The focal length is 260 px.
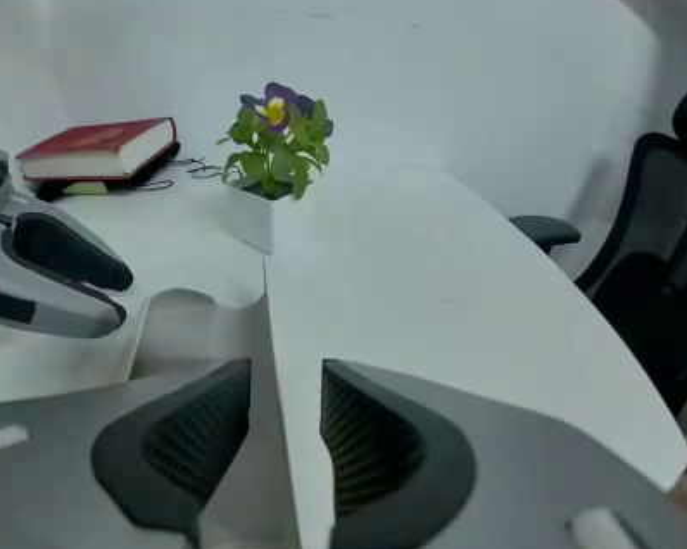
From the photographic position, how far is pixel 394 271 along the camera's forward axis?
26.2 cm

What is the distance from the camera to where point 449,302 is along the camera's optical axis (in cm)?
23.9

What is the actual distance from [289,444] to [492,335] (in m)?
0.177

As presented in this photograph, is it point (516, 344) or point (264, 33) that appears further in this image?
point (264, 33)

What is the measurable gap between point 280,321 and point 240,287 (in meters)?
0.053

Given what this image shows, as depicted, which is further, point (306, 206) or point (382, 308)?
point (306, 206)

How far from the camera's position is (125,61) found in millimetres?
288

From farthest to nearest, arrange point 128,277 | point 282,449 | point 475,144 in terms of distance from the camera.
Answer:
point 475,144
point 128,277
point 282,449

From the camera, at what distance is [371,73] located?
40.6 cm

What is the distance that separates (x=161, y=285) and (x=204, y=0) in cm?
49.3

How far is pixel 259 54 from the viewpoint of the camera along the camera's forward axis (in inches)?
13.79

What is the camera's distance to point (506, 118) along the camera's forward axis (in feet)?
1.618

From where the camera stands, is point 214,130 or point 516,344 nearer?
point 516,344

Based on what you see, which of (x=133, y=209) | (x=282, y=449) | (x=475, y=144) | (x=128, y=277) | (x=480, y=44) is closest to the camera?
(x=282, y=449)

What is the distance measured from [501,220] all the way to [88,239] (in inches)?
19.65

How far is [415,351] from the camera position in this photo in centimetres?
19.7

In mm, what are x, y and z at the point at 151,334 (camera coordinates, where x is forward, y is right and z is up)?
(167, -145, -51)

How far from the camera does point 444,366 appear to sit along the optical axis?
0.189 metres

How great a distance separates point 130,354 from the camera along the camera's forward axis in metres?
0.150

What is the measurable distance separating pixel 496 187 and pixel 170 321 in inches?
28.34

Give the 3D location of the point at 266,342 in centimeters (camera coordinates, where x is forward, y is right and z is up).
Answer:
(18.5, -5.5, -5.1)

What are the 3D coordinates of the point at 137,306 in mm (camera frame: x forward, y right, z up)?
(182, -175, -33)

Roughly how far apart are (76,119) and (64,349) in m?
0.578
